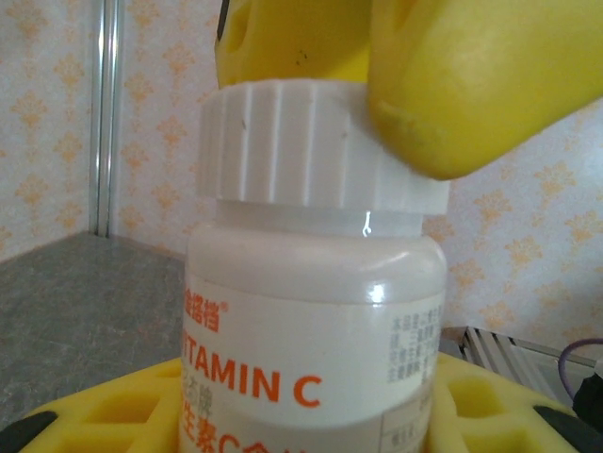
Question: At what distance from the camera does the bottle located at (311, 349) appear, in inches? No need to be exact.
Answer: Roughly 2 in

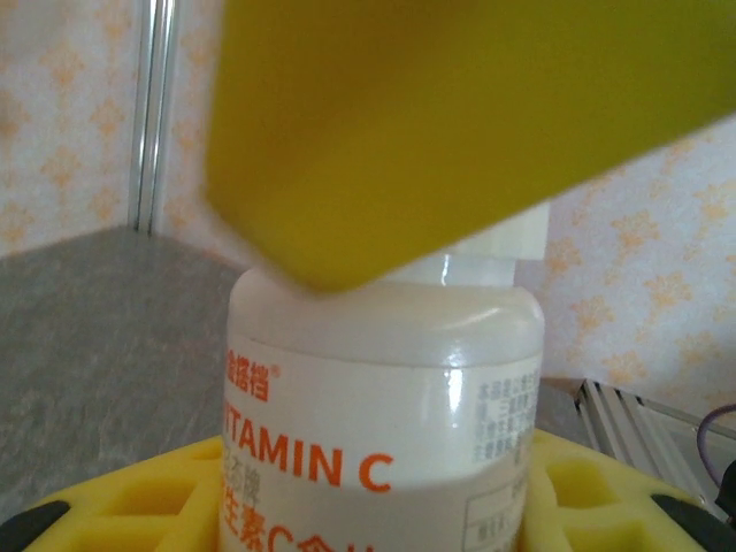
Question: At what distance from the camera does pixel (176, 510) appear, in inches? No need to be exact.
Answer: Roughly 3 in

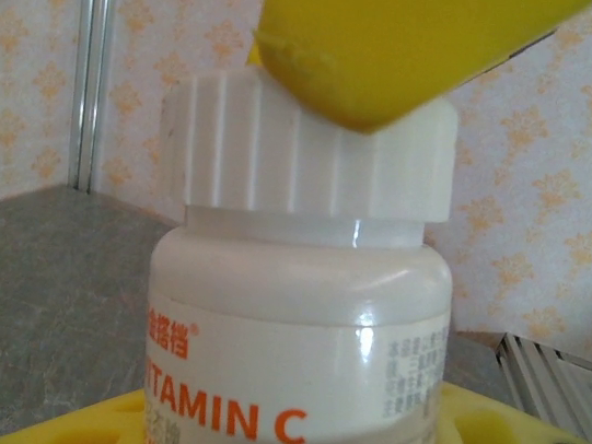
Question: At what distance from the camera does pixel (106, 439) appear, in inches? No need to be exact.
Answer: Roughly 3 in

